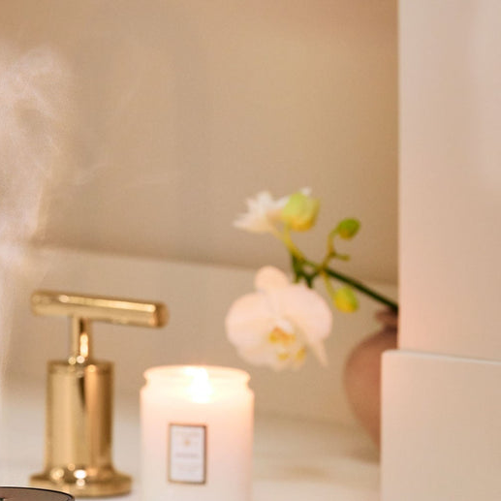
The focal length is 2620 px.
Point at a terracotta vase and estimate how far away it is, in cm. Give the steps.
Position in the image: (369, 373)
Endpoints: (363, 428), (381, 311)
Apparent size = √((381 - 363)² + (428 - 311)²) = 118 px
True size ≈ 7.8 cm
Distance = focal length × true size / apparent size = 2620 × 7.8 / 118 = 173.2 cm
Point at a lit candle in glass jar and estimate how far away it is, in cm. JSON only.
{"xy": [196, 445], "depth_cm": 154.8}
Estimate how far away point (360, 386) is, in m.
1.712
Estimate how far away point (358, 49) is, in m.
1.828
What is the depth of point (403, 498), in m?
1.525
